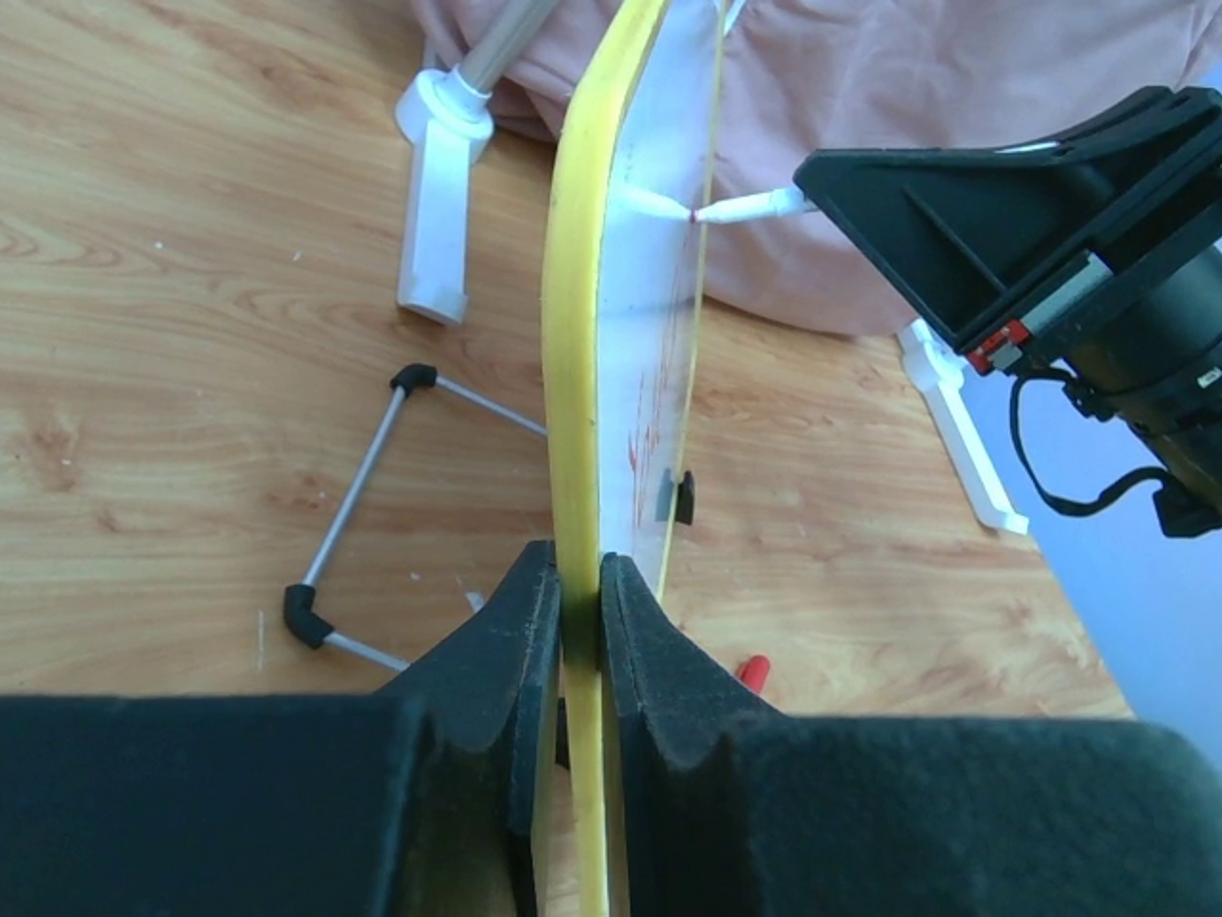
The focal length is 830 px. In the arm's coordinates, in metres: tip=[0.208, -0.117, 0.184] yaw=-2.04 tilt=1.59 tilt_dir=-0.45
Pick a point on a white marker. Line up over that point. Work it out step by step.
White marker: pixel (785, 201)
Spot straight below the gripper: (579, 569)
Error right in the image ~ 0.072 m
Error up in the image ~ 0.177 m
Image right, in the arm's axes = (cos(yaw), sin(yaw)) = (cos(-2.04), sin(-2.04)) = (-0.452, -0.892)
Image up, in the arm's axes = (-sin(yaw), cos(yaw)) = (0.892, -0.452)
Move = error right * image right + error up * image up = 0.072 * (-0.452, -0.892) + 0.177 * (0.892, -0.452) = (0.125, -0.144) m
Target = tip + move = (0.208, -0.117) + (0.125, -0.144) = (0.333, -0.261) m
Length of the move = sqrt(0.125**2 + (-0.144)**2) = 0.191 m
Already lined up (within 0.02 m)? 0.191 >= 0.02, so no
